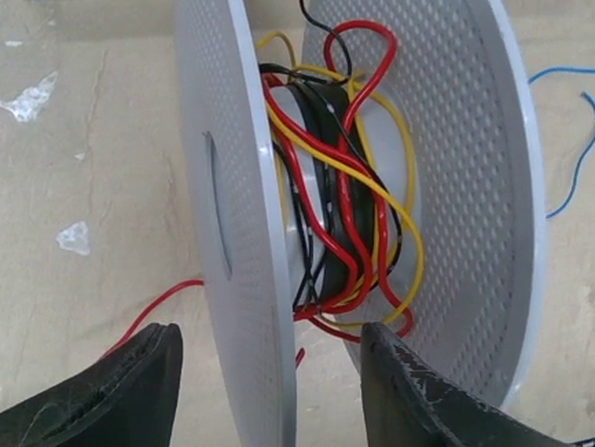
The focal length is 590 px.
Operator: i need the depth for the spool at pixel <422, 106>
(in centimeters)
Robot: 17.7
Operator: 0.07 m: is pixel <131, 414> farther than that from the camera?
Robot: Yes
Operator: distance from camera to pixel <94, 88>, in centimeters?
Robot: 29.4
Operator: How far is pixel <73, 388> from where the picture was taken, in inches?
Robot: 3.8
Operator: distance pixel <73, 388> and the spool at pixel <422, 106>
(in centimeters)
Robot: 12.6
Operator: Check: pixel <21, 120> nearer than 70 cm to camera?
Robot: Yes
